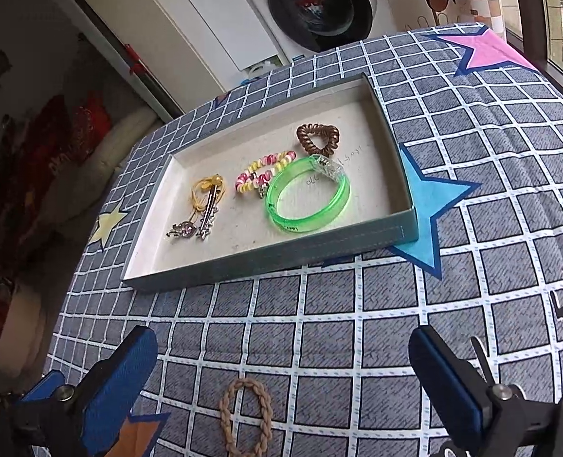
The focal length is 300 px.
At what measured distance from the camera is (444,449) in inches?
4.51

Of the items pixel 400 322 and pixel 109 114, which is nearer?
pixel 400 322

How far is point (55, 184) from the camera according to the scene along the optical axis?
5.135ft

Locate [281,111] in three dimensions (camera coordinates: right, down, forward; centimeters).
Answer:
(0.0, -14.5, 35.0)

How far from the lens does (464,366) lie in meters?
0.07

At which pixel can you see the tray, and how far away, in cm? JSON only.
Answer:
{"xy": [271, 259], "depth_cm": 22.7}

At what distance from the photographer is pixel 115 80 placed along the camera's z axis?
1.36 metres

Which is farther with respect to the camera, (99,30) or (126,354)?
(99,30)

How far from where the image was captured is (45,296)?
167.4 cm

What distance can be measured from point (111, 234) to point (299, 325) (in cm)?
39.6

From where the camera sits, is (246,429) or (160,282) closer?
(246,429)

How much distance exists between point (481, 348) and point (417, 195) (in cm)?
12.9

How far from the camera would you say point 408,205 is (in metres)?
0.20

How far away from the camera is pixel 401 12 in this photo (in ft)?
3.42

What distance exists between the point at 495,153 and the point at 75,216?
1765mm

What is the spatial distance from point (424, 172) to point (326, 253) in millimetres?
110

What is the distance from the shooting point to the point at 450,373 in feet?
0.23

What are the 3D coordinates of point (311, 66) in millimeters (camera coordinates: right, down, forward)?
(50, -269, 445)
